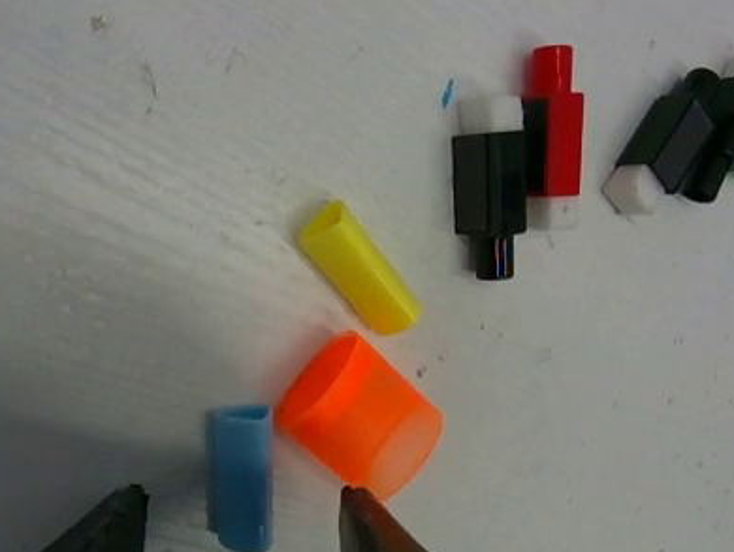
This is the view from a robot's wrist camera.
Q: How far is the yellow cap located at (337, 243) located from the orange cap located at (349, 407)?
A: 3.3 cm.
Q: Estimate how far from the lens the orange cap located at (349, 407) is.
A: 15.2 cm.
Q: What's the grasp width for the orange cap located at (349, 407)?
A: 3.4 cm.
